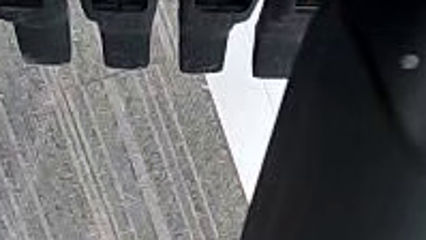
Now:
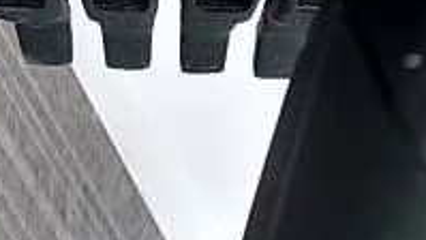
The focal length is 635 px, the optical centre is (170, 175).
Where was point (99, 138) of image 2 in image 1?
hidden
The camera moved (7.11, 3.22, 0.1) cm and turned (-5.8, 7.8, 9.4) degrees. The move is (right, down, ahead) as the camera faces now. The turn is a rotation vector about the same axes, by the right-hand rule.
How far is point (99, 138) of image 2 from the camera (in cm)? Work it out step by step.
Match in image 1: hidden, so can't triangulate
Depth by eye ~ 67.1 cm
